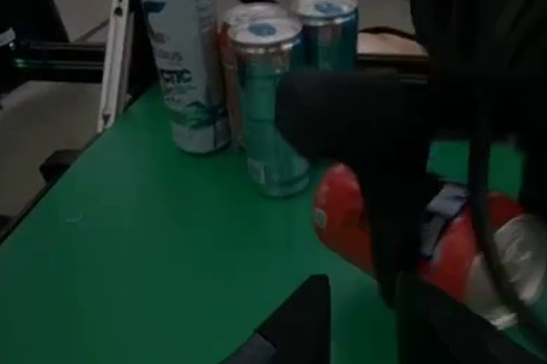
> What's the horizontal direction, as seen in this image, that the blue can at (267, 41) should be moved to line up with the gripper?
Right
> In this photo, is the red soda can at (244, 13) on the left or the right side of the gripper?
Left
